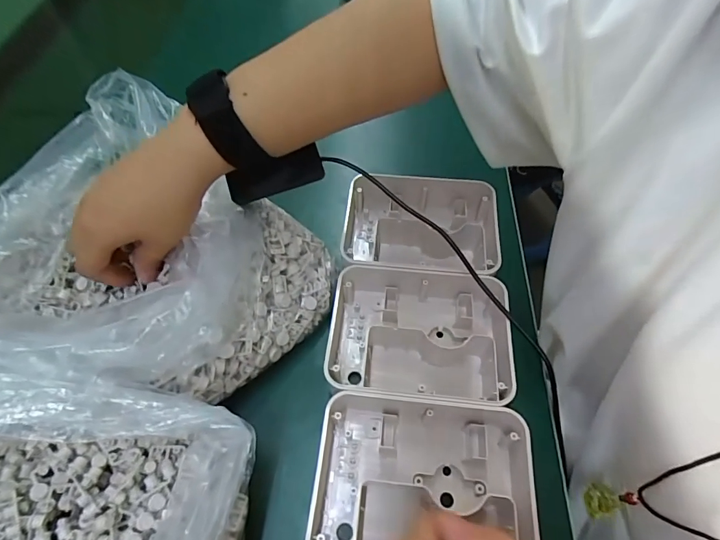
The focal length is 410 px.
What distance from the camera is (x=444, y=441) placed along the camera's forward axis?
28.7 cm

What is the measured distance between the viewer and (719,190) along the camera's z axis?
17.9 cm

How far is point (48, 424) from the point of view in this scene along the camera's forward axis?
0.193m

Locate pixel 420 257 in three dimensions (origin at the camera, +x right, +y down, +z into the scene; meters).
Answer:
(0.054, -0.011, 0.368)

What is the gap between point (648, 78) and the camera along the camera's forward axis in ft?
0.606

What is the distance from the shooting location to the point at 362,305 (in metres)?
0.340

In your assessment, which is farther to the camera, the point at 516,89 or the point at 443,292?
the point at 443,292

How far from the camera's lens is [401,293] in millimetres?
346

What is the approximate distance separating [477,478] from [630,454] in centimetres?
9.5

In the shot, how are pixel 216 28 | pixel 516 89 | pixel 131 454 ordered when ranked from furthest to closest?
1. pixel 216 28
2. pixel 516 89
3. pixel 131 454

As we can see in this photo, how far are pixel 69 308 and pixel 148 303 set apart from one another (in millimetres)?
116

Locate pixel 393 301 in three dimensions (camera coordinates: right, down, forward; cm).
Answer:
(2.8, 2.6, 34.4)

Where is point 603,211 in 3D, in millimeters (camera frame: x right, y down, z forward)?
(135, -32, 226)

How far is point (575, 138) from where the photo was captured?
0.723ft

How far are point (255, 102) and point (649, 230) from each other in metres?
0.222

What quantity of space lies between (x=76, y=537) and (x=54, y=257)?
198mm

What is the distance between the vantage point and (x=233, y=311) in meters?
0.265

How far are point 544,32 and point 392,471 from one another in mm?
277

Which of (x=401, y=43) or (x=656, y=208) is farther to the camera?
(x=401, y=43)

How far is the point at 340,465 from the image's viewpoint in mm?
280

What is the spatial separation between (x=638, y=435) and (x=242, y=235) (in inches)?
10.32

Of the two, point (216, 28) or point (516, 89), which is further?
point (216, 28)

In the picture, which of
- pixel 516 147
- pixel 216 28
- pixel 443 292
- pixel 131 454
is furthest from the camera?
pixel 216 28
